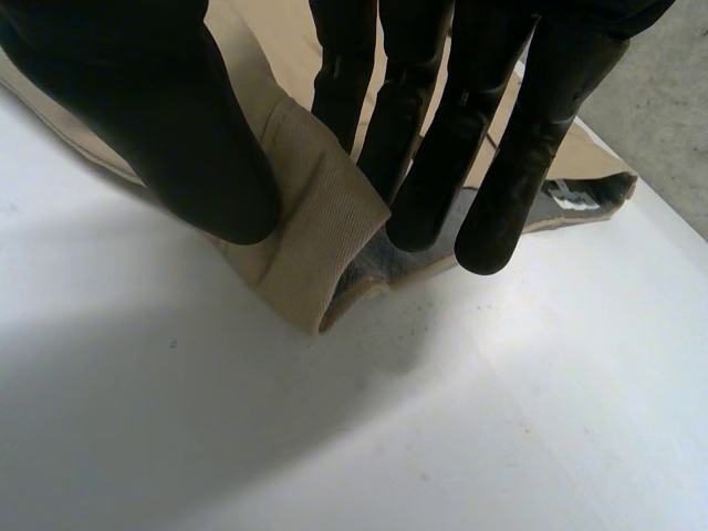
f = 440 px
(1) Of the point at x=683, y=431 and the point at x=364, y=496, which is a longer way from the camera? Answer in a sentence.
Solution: Between the point at x=683, y=431 and the point at x=364, y=496, the object deeper in the scene is the point at x=683, y=431.
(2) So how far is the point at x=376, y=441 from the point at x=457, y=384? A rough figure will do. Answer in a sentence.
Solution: The direct distance between the point at x=376, y=441 and the point at x=457, y=384 works out to 4 cm.
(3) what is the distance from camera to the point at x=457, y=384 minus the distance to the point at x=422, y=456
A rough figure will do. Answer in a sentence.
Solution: The distance from the camera to the point at x=457, y=384 minus the distance to the point at x=422, y=456 comes out to 2 cm.
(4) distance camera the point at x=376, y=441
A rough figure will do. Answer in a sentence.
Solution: Relative to the camera, the point at x=376, y=441 sits at a depth of 12 cm.
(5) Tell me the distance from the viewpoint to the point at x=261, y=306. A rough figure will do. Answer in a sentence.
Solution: The point at x=261, y=306 sits 13 cm from the camera.
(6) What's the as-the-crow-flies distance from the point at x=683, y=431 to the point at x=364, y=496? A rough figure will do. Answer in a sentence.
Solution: The point at x=364, y=496 lies at a distance from the point at x=683, y=431 of about 16 cm.
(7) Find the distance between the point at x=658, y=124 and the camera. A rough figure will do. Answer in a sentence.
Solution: The camera depth at the point at x=658, y=124 is 55 cm.
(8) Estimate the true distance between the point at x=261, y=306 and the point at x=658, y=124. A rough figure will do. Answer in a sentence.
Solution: In the real scene, the point at x=261, y=306 and the point at x=658, y=124 are separated by 63 cm, point to point.
